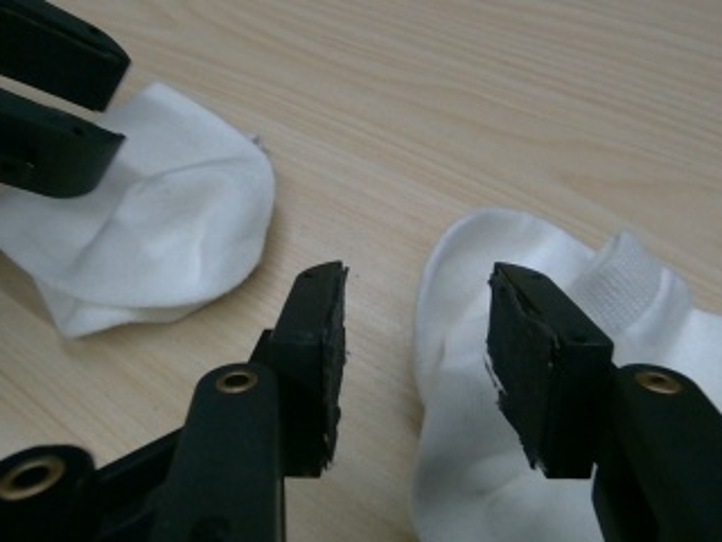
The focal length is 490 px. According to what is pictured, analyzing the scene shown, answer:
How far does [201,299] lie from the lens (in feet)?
0.481

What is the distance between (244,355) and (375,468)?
50mm

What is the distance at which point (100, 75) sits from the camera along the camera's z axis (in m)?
0.146

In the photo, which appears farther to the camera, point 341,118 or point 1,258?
point 341,118

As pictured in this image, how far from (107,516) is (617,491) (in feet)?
0.217

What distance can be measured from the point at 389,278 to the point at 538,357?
0.289 ft

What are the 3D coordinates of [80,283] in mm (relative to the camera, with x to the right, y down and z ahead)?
(-87, 4, 154)

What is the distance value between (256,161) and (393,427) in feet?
0.326

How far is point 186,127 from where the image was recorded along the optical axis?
0.605ft

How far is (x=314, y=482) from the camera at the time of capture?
12.6 cm

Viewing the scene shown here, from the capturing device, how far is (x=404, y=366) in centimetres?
14.3

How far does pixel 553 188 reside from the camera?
181 mm

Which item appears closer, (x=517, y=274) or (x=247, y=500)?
(x=247, y=500)

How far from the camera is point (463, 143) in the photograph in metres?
0.196

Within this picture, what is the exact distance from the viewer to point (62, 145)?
0.121m

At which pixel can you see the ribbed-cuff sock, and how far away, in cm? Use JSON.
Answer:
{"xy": [621, 306], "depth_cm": 12.0}

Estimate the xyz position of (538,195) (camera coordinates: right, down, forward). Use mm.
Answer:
(65, -28, 179)

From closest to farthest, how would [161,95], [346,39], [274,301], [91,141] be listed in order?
[91,141] < [274,301] < [161,95] < [346,39]
